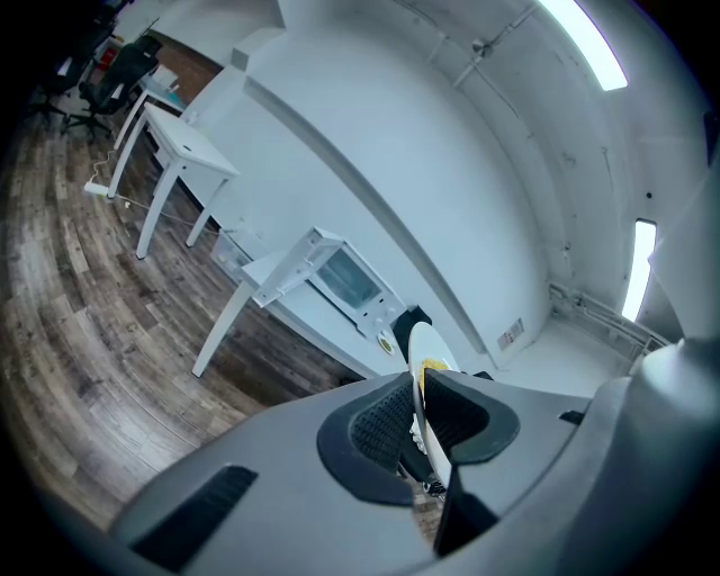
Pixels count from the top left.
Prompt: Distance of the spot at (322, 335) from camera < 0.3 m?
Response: No

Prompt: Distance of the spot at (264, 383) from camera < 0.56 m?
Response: No

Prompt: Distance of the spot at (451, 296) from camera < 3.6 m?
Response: Yes

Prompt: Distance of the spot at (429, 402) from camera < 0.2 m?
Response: Yes

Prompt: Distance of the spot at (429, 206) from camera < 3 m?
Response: Yes

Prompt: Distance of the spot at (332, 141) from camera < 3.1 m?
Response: Yes

